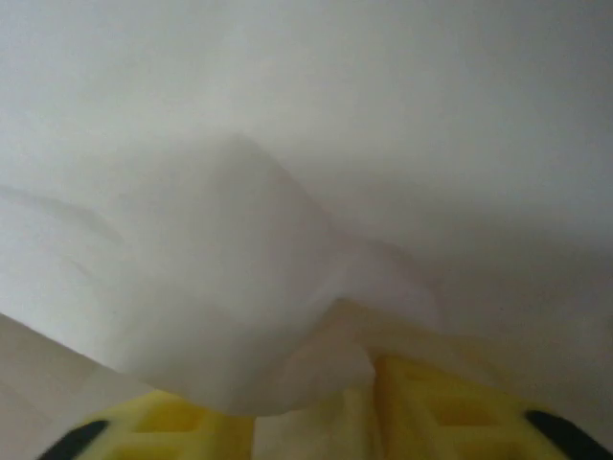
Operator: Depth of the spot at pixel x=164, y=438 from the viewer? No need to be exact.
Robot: ~59 mm
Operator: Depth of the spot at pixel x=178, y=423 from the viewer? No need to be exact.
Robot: ~71 mm
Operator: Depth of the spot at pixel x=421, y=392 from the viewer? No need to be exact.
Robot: ~71 mm
